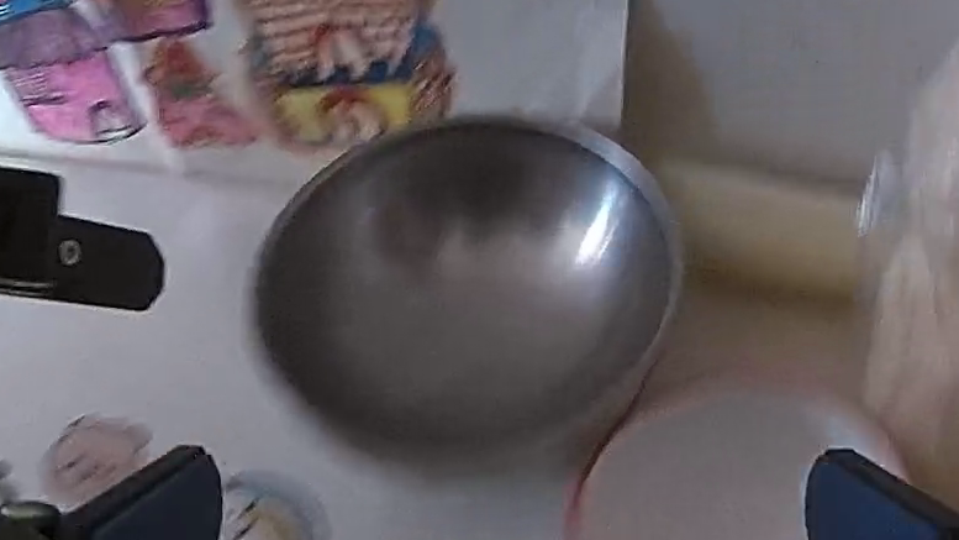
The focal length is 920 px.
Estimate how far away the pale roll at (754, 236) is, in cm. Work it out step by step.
True size ≈ 3.8 cm
Opposite edges: (746, 288), (764, 176)
Size in pixels = √((764 - 746)² + (288 - 176)²) = 113 px
Depth = focal length × true size / size in pixels = 920 × 3.8 / 113 = 30.9 cm
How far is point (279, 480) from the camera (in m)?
0.277
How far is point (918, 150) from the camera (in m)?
0.200
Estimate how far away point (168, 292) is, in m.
0.334
